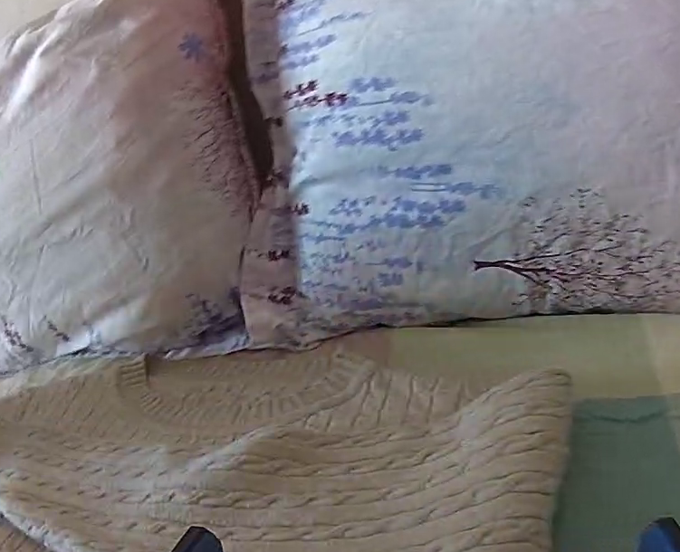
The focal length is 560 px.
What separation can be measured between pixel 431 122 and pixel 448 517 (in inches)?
8.83

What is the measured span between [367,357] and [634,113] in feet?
0.77

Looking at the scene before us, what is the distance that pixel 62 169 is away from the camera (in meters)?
0.34

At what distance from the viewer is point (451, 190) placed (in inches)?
13.24

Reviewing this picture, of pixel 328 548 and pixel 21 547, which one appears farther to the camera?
pixel 21 547

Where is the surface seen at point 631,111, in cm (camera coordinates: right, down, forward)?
(16.4, -10.3, 28.5)

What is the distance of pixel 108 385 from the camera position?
1.316 feet

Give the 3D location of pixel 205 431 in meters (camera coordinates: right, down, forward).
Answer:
(-0.091, 0.098, 0.350)

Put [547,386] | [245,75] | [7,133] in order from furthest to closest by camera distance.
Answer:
[245,75]
[7,133]
[547,386]

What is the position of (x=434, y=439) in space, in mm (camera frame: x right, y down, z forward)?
(49, 86, 282)

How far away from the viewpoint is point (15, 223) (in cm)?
35.2

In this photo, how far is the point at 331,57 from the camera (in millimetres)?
344

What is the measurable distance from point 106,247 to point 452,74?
246 mm

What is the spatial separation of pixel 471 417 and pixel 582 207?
0.15 m

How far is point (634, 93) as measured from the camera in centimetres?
28.0

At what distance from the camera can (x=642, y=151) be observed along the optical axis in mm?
291

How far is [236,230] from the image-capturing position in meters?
0.39

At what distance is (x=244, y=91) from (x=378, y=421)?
0.26 meters

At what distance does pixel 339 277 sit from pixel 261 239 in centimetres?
6.4

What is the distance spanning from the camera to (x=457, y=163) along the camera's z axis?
328mm

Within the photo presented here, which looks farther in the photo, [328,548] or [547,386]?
[547,386]

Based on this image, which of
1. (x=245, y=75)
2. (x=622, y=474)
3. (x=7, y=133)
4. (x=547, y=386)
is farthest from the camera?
(x=245, y=75)

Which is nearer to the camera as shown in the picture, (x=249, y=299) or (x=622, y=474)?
(x=622, y=474)
